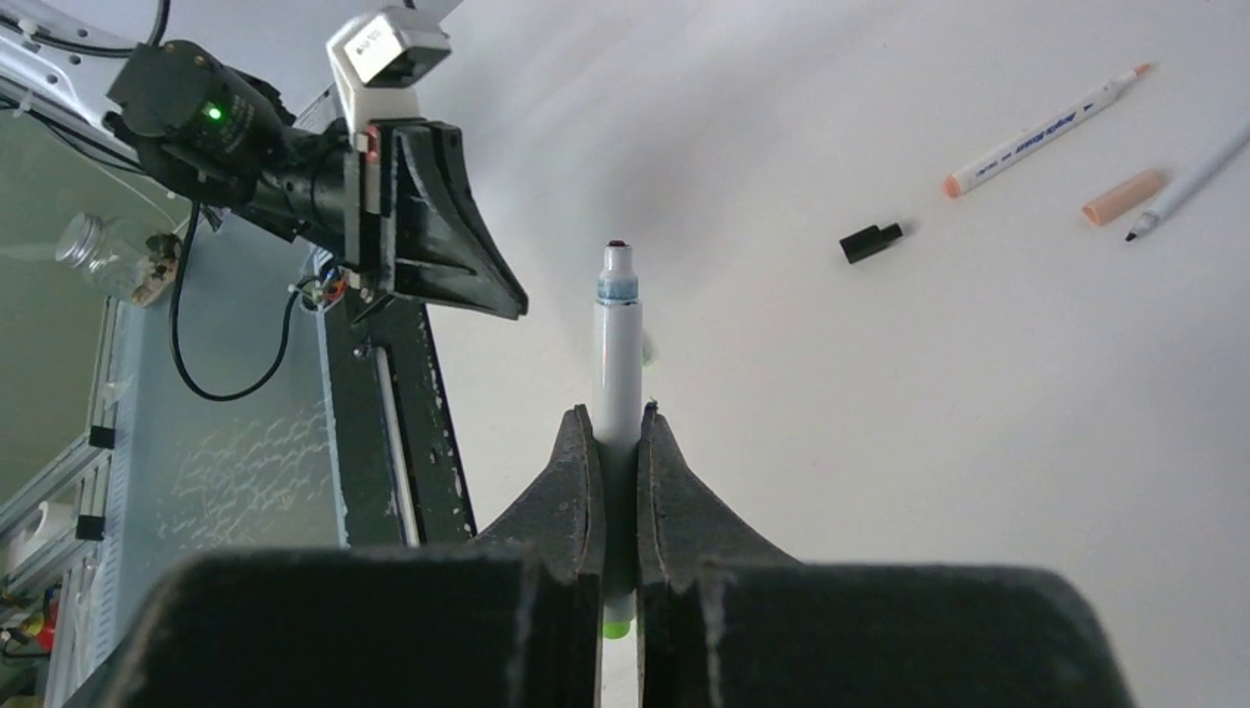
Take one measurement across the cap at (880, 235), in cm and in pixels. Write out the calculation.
Actual size ≈ 3.3 cm
Endpoints: (845, 252), (900, 226)
Size in the image = √((900 − 845)² + (252 − 226)²) = 61 px
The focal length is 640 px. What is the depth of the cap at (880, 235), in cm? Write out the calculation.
Distance from the camera = focal length × actual size ÷ size in the image = 640 × 3.3 ÷ 61 = 34.6 cm
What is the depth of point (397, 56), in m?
0.332
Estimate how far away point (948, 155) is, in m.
0.370
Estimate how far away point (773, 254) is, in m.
0.407
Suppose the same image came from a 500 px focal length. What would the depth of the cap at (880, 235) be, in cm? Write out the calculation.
Distance from the camera = focal length × actual size ÷ size in the image = 500 × 3.3 ÷ 61 = 27.0 cm
